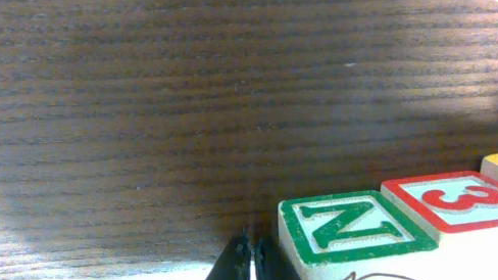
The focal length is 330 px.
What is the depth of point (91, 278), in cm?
9.3
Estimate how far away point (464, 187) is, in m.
0.089
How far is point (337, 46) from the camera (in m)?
0.084
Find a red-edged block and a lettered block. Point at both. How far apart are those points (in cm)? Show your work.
Red-edged block: at (456, 201), depth ~ 8.2 cm
Lettered block: at (356, 246), depth ~ 7.3 cm
Gap across the image ~ 2.9 cm
Depth gap = 8.2 - 7.3 = 0.9 cm
Total distance = sqrt(gap across the image**2 + depth gap**2) = sqrt(2.9**2 + 0.9**2) = 3.0 cm
